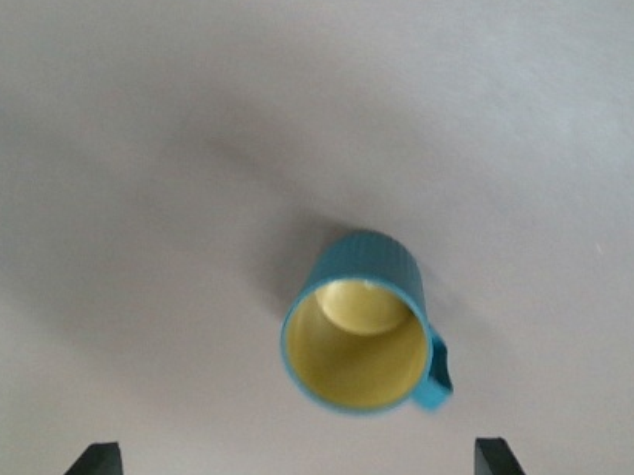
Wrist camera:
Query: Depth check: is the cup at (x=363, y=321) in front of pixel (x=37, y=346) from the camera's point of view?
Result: yes
